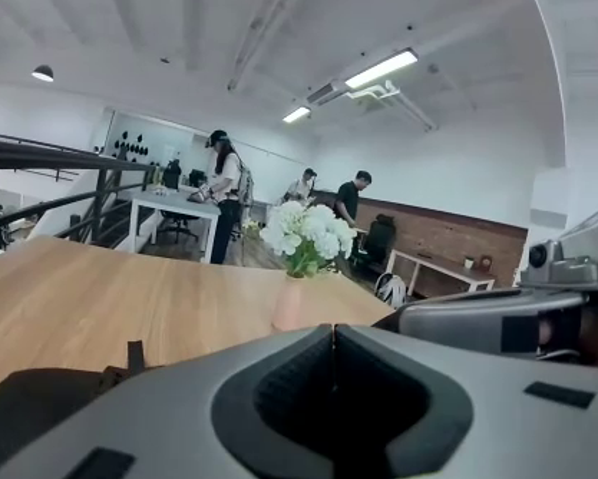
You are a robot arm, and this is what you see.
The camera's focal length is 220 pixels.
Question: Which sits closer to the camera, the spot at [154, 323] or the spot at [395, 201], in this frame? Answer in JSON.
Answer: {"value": "spot at [154, 323]"}

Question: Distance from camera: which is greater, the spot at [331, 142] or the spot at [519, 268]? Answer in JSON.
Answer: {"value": "spot at [331, 142]"}

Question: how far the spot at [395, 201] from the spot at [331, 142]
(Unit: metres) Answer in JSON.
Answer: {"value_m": 2.64}

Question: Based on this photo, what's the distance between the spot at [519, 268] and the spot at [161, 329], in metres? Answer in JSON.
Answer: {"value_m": 2.95}

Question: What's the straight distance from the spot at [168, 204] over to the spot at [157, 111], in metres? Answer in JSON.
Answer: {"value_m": 4.30}

